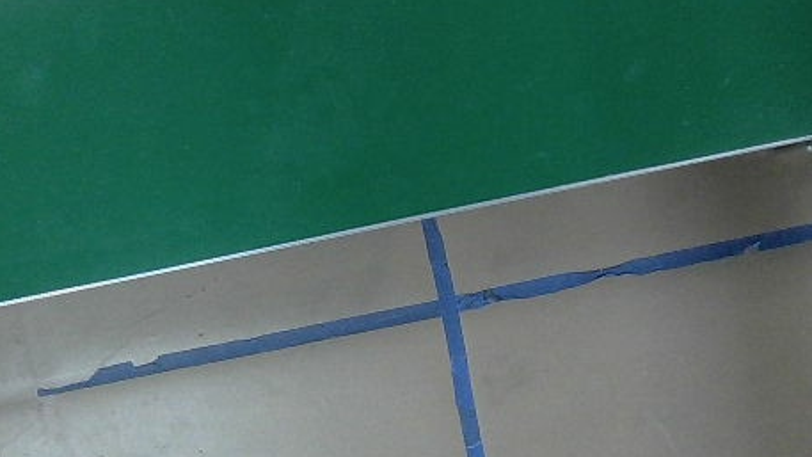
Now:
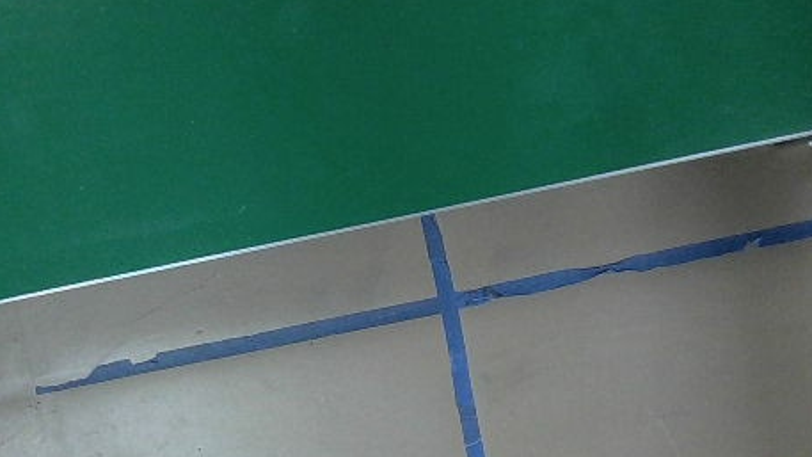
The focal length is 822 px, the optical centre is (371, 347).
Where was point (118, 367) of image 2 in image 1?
[120, 369]
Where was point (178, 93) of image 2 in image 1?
[181, 97]
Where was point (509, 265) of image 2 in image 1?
[509, 269]
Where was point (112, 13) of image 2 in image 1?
[115, 17]
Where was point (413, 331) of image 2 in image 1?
[413, 334]
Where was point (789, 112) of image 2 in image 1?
[788, 117]
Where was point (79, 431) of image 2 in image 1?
[80, 433]
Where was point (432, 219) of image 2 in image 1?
[433, 222]
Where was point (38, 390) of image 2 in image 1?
[40, 392]
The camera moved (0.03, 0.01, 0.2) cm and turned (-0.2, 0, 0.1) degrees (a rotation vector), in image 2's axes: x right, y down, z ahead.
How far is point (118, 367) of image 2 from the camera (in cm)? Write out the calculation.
In image 1: (120, 369)
Lens distortion: small
Without the rotation = (120, 369) rotated by (0.2, 0, -0.1) degrees = (120, 367)
Shift in x = 120 − 118 = 2 px, too small to triangulate
Depth by eye ≈ 49.3 cm
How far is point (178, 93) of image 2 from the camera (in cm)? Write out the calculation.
In image 1: (181, 97)
Lens distortion: small
Without the rotation = (181, 97) rotated by (0.2, 0, -0.1) degrees = (180, 94)
Shift in x = 180 − 178 = 2 px, too small to triangulate
Depth by eye ≈ 40.6 cm
